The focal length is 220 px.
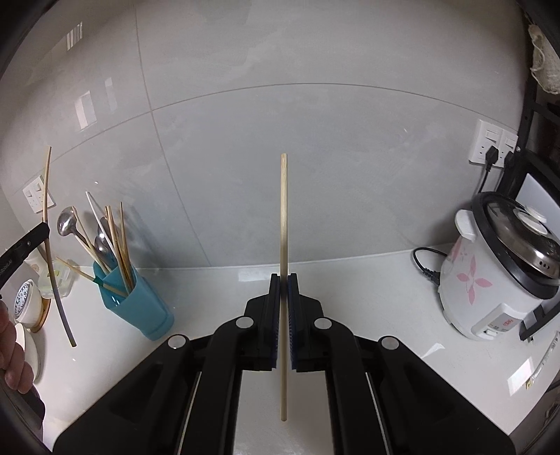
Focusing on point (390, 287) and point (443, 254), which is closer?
point (390, 287)

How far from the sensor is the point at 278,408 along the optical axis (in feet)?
0.801

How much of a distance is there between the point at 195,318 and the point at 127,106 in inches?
15.17

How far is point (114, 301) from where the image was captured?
29.6 centimetres

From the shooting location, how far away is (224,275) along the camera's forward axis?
439 mm

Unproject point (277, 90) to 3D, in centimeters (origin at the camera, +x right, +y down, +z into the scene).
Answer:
(-1.0, -16.8, 22.5)

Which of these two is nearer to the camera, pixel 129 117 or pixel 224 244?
pixel 129 117

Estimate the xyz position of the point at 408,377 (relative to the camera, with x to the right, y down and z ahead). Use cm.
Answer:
(4.2, 5.1, 5.1)

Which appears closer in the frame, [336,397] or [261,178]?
[336,397]

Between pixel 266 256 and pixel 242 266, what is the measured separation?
6.2cm

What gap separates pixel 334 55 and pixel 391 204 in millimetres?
267

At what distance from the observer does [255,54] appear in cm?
19.1

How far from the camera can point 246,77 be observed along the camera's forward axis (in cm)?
21.0

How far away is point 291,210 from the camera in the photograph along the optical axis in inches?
14.01

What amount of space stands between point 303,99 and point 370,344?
0.862ft

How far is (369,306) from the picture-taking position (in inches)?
14.38

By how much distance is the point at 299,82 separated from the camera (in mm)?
218

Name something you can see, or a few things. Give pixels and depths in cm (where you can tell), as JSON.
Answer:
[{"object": "holder", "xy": [139, 300], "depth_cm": 27.5}, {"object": "thin stick", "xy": [283, 224]}, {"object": "rice cooker", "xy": [496, 265]}]
